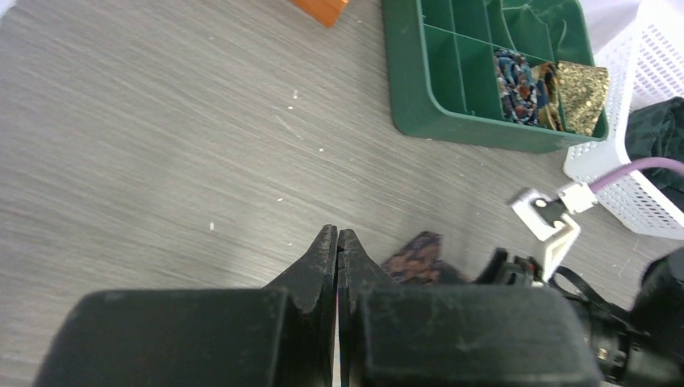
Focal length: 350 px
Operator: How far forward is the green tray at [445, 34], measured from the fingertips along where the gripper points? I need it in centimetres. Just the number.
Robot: 31.9
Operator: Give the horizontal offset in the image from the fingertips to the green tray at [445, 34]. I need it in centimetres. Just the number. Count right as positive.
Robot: 12.3
